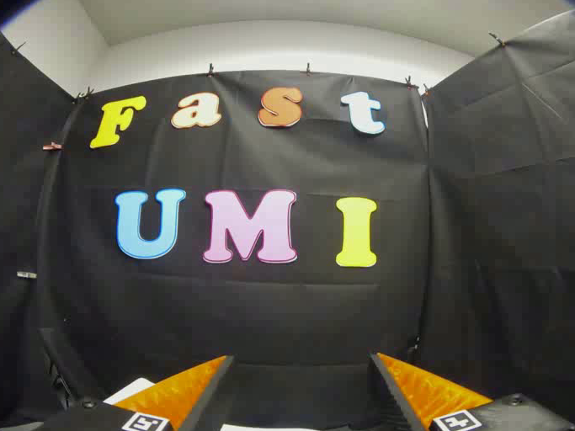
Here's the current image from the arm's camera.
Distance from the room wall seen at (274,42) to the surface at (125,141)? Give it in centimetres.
106.1 centimetres.
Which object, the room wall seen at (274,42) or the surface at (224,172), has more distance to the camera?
The room wall seen at (274,42).
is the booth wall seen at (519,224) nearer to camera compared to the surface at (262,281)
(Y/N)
Y.
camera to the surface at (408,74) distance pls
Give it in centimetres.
132.4 centimetres.
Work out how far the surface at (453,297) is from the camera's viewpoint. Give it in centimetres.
88.8 centimetres.
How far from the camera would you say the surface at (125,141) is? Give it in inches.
44.3 inches.
